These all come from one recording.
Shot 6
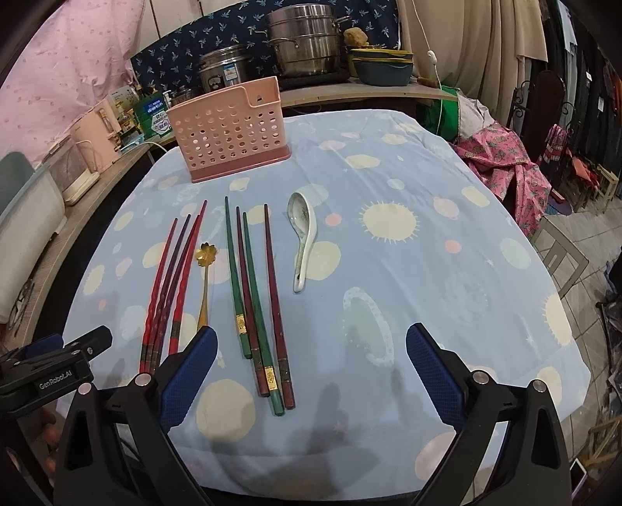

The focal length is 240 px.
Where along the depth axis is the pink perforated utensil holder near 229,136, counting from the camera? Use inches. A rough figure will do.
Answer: 13
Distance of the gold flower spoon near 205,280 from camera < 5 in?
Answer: No.
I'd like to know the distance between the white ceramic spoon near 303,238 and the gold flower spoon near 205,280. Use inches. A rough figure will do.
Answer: 5
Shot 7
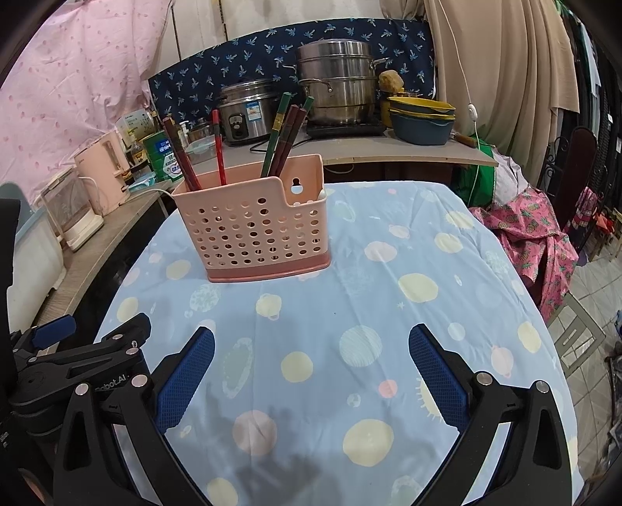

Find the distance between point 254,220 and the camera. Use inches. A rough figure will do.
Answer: 11
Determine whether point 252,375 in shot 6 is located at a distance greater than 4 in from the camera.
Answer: Yes.
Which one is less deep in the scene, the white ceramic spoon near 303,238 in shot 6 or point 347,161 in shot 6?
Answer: white ceramic spoon near 303,238 in shot 6
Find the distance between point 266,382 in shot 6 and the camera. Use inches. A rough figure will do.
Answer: 6
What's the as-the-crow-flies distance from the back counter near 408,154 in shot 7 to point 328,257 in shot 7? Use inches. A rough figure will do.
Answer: 18
